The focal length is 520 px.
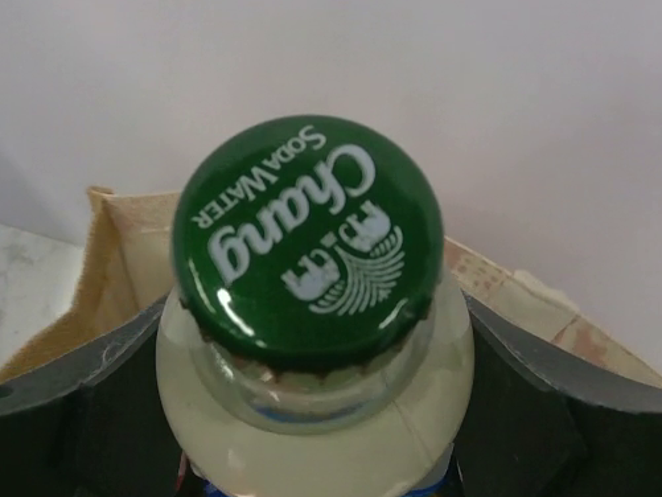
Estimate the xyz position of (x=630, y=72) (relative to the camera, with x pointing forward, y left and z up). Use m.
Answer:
(0.247, -0.146, 0.086)

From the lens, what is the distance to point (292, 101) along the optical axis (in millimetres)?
314

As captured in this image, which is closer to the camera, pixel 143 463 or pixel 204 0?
pixel 143 463

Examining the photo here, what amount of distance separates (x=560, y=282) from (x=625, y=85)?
0.18 m

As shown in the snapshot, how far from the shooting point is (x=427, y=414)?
0.10 meters

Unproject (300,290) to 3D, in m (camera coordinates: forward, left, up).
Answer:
(0.077, 0.005, -0.006)

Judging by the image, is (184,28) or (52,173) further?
(52,173)

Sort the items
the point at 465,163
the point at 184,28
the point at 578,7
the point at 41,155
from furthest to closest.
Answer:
1. the point at 41,155
2. the point at 465,163
3. the point at 184,28
4. the point at 578,7

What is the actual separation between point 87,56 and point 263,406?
314 mm

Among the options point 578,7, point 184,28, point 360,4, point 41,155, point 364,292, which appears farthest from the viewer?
point 41,155

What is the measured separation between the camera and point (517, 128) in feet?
0.95

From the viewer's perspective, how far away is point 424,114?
298 mm

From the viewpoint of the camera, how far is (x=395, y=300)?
0.258 feet

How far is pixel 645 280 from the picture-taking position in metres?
0.37

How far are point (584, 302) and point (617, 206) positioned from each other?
11.4cm

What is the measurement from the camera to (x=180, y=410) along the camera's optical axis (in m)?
0.10

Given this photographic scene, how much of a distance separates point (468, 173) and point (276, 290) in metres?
0.27

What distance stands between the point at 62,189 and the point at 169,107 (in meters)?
0.18

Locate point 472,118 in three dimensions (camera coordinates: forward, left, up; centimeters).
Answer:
(29.2, -8.1, 7.4)

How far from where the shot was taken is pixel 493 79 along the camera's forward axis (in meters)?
0.27

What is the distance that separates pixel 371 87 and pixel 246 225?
0.763 ft

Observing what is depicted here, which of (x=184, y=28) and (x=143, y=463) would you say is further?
(x=184, y=28)

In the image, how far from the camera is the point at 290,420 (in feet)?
0.31
